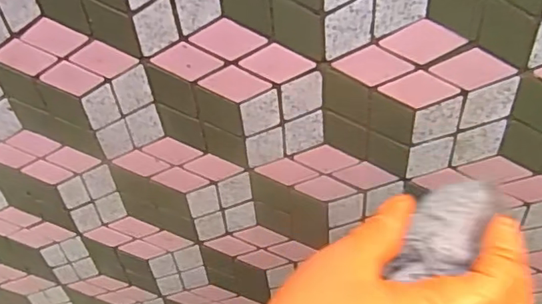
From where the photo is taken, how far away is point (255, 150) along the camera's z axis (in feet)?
1.122

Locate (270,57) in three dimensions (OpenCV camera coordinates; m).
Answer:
(0.000, -0.052, 0.290)

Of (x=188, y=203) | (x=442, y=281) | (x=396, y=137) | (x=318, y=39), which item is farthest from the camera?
(x=188, y=203)

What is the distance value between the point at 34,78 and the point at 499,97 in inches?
10.70

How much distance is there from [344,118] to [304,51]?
0.051 meters

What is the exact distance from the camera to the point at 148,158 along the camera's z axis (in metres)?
0.365

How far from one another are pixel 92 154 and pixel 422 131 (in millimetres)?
221

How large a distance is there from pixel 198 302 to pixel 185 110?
23.0 centimetres

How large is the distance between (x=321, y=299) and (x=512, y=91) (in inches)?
5.76

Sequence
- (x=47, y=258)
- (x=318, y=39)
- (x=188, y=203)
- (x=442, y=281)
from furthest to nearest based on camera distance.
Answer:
(x=47, y=258), (x=188, y=203), (x=318, y=39), (x=442, y=281)

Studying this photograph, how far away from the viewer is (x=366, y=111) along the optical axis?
0.305m

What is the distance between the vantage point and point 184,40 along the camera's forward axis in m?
0.290

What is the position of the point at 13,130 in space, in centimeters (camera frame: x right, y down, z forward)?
(-17.7, -1.5, 36.7)

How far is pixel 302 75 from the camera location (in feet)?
0.966

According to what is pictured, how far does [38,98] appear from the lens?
341 millimetres

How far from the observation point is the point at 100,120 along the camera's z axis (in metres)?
0.345

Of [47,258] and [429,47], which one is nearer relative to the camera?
[429,47]

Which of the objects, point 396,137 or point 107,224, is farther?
point 107,224

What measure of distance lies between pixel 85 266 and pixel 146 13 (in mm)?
279

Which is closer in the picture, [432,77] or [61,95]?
[432,77]

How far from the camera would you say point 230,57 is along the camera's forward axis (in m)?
0.294

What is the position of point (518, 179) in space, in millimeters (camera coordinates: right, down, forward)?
(149, 16, 321)

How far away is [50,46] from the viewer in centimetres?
30.9
